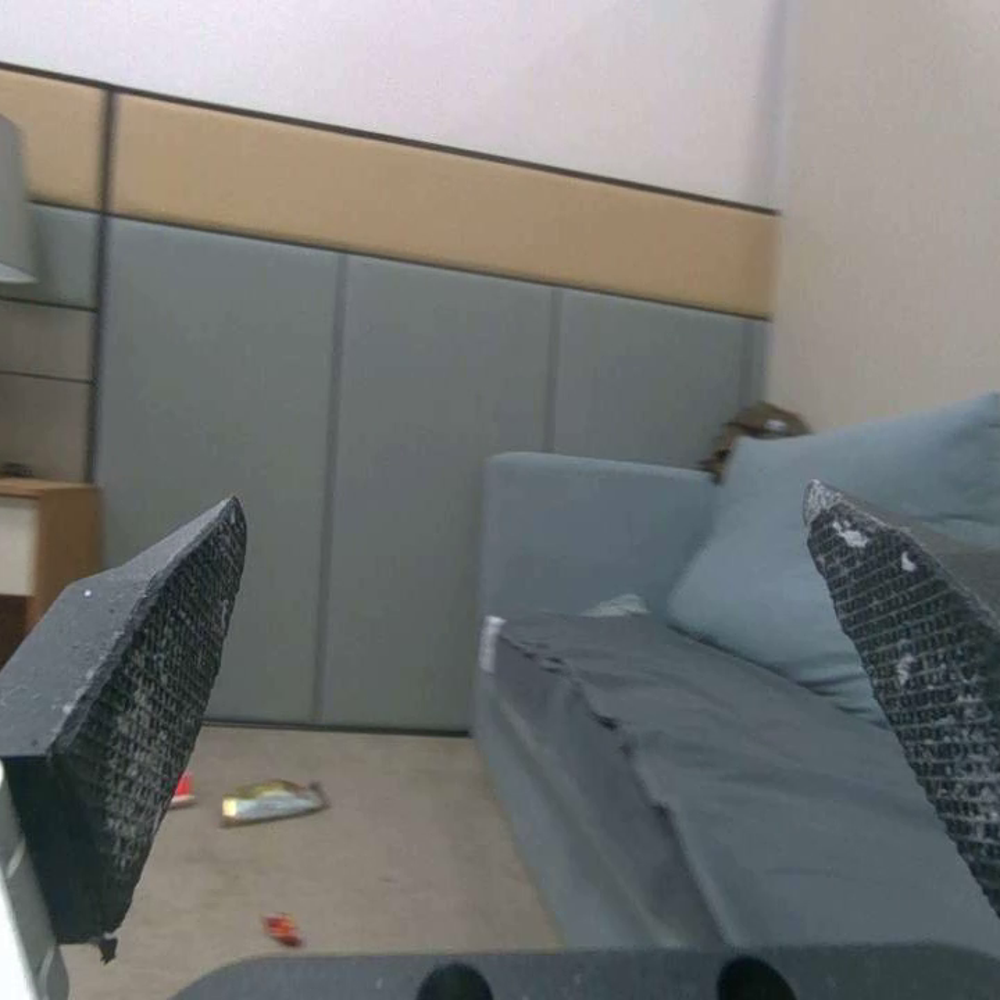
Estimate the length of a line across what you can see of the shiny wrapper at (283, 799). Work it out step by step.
Actual size ~ 20.2 cm
Opposite edges: (221, 809), (324, 793)
Size in the image = sqrt((324 - 221)**2 + (809 - 793)**2) = 104 px
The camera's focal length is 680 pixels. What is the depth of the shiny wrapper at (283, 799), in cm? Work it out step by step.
Distance from the camera = focal length * actual size / size in the image = 680 * 20.2 / 104 = 132.1 cm
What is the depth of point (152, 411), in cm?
158.3
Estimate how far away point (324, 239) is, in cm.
165.4
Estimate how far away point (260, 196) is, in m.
1.63
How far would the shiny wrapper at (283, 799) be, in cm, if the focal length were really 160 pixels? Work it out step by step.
Distance from the camera = focal length * actual size / size in the image = 160 * 20.2 / 104 = 31.1 cm
